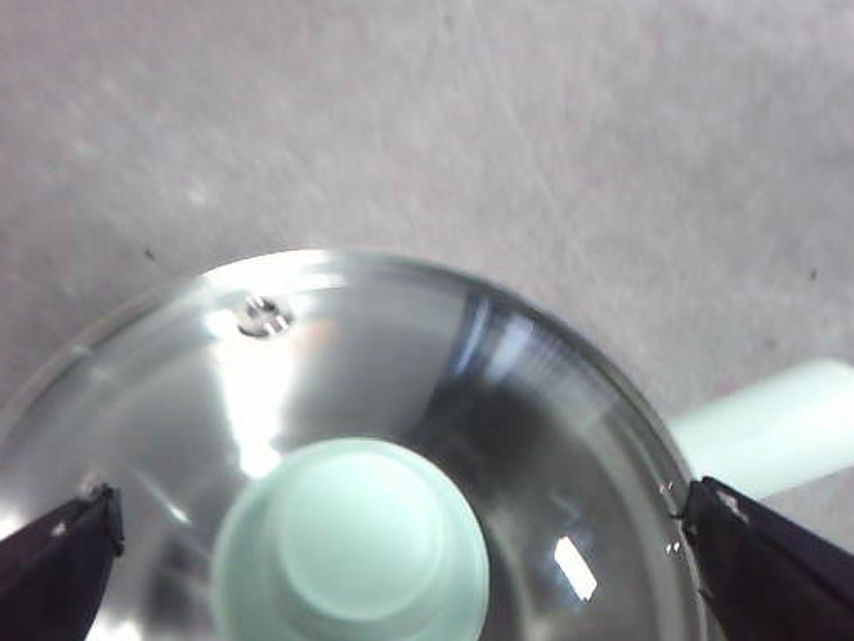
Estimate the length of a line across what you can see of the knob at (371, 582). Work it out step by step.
Real size: about 5.0 cm
Edge pixels: (210, 582), (490, 582)
Size in pixels = 490 - 210 = 280 px
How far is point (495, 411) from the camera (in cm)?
18.9
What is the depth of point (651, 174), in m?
0.409
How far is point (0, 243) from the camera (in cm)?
34.5
